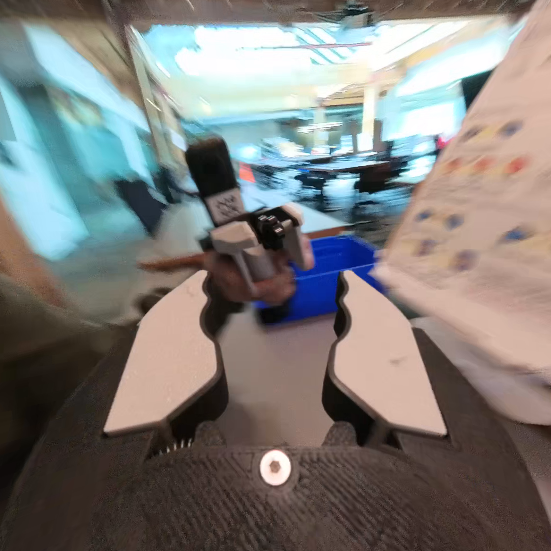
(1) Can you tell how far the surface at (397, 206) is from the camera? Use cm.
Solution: The surface at (397, 206) sits about 428.5 centimetres away.
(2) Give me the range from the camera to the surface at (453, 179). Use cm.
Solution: Around 38.7 centimetres.
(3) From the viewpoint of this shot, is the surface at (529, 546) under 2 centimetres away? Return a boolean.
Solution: false
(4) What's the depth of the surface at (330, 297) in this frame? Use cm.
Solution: The camera is 53.2 centimetres from the surface at (330, 297).
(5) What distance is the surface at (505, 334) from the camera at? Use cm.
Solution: Somewhere near 27.6 centimetres.
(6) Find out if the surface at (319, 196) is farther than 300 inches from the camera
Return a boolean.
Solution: false
